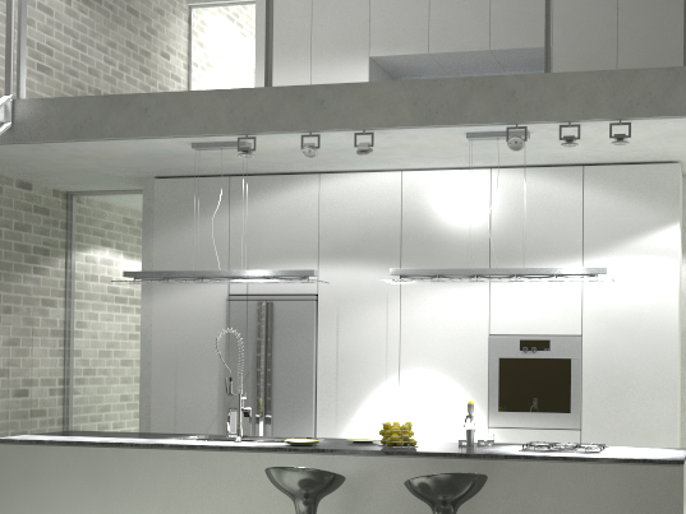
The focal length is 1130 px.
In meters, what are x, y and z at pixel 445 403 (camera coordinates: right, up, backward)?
(0.77, -1.11, -8.53)

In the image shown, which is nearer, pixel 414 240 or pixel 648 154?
pixel 648 154

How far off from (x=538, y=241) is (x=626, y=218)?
2.20ft

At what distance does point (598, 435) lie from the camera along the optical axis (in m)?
8.13

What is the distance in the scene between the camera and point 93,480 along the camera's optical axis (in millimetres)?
7285

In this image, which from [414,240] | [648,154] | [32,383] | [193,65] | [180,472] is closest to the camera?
[180,472]

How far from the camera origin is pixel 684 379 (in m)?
8.59

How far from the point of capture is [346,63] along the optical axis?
11.3 m

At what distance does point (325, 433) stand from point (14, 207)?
128 inches

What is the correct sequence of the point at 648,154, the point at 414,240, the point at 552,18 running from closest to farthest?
the point at 648,154, the point at 414,240, the point at 552,18

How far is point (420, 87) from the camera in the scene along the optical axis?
724 centimetres

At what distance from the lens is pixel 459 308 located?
8.56 m

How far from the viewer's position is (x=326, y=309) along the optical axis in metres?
8.90

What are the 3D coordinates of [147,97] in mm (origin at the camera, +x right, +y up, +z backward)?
(-1301, 1063, -7853)

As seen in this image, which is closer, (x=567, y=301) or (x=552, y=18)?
(x=567, y=301)

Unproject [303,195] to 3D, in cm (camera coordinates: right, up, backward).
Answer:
(-31, 48, -905)

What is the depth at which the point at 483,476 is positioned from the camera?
235 inches

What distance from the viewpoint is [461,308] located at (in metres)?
8.55

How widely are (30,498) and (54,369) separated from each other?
2.88 m

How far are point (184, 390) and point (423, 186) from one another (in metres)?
2.54

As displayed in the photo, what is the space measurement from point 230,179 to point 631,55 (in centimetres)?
394

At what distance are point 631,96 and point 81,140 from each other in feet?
12.2

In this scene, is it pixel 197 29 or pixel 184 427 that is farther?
pixel 197 29
